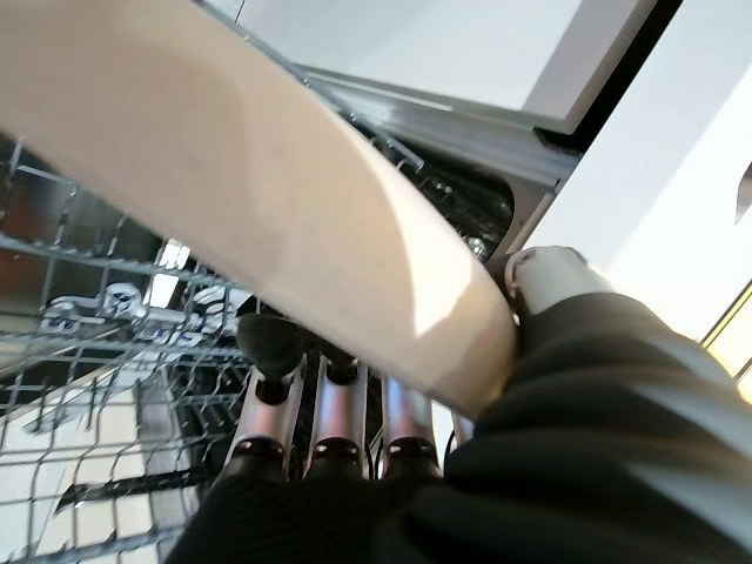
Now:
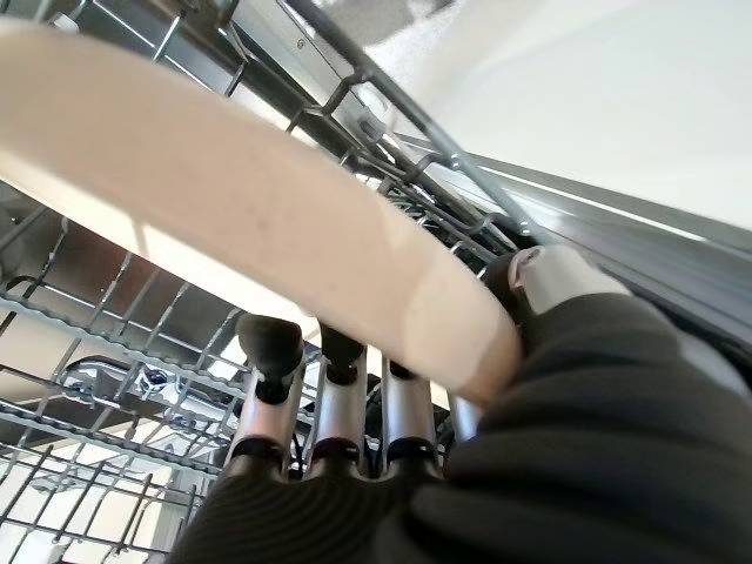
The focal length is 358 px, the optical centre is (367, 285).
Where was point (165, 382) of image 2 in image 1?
[129, 300]
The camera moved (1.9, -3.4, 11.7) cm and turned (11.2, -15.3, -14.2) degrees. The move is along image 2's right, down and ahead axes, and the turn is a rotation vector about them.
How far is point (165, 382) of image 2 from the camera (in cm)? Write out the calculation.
Match in image 1: (129, 300)
Lens distortion: small
With the camera's turn undone = (129, 300) rotated by (-11.2, 15.3, 14.2) degrees = (241, 323)
Shift in x = 241 - 165 = 76 px
Pixels from centre = 241 - 367 = -126 px
Depth = (focal length * move right - pixels from centre * move ahead) / shift = (358 * 1.9 - (-126) * 11.7) / 76 = (680.2 - (-1474.2)) / 76 = 2154.4 / 76 = 28.3 cm
